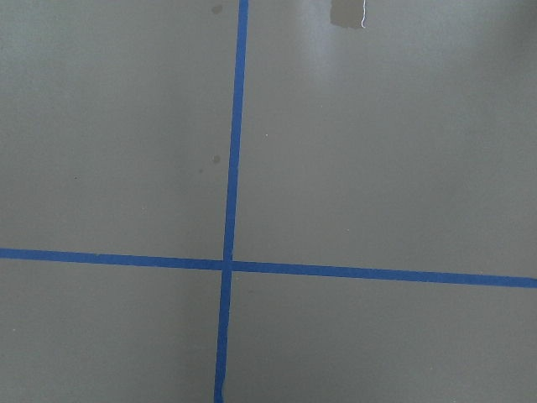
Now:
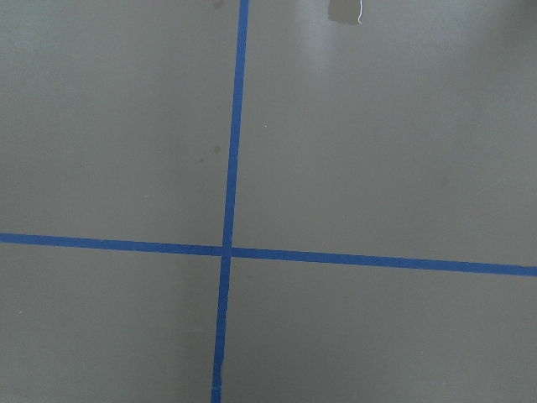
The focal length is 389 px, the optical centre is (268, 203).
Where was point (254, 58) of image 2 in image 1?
[254, 64]
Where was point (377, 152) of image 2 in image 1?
[383, 161]
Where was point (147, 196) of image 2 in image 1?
[144, 208]
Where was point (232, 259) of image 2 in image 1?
[233, 273]
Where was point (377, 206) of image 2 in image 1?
[382, 218]
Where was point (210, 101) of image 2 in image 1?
[209, 109]
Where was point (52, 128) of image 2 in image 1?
[46, 139]
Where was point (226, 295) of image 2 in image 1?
[227, 311]
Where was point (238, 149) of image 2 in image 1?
[238, 158]
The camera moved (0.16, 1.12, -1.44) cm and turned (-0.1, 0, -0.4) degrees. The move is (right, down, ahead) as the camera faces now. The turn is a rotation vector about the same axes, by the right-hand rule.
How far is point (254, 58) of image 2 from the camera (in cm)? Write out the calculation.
Same point in image 1: (254, 64)
Lens distortion: small
Corrected for the turn = (254, 64) rotated by (0.1, 0, 0.4) degrees = (255, 63)
Shift in y = 63 − 58 = 5 px, too small to triangulate
Depth by eye ≈ 42.7 cm
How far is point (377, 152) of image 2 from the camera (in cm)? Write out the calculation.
Same point in image 1: (383, 161)
Lens distortion: small
Corrected for the turn = (383, 161) rotated by (0.1, 0, 0.4) degrees = (383, 161)
Shift in y = 161 − 152 = 9 px, too small to triangulate
Depth by eye ≈ 41.3 cm
